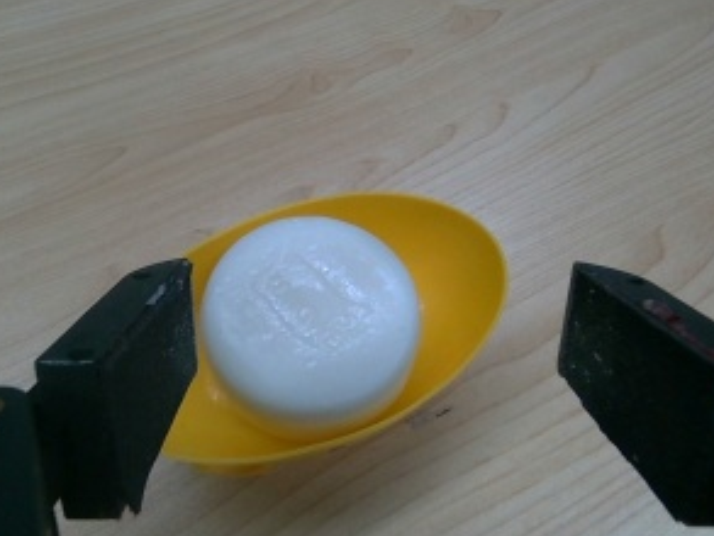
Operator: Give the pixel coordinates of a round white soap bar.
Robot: (315, 325)
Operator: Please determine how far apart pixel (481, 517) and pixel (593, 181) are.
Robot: about 16.6 cm
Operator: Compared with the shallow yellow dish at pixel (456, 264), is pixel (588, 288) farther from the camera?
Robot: no
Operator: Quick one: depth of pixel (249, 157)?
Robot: about 25.1 cm
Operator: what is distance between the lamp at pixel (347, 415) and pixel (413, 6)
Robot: lamp not found
